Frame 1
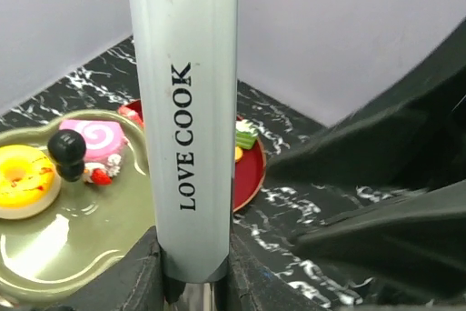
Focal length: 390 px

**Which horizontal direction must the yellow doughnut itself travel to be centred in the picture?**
right

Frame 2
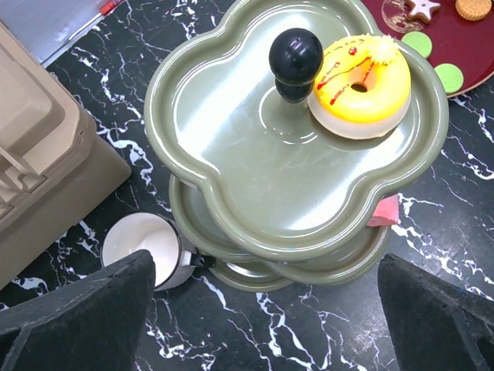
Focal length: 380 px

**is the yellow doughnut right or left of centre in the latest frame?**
right

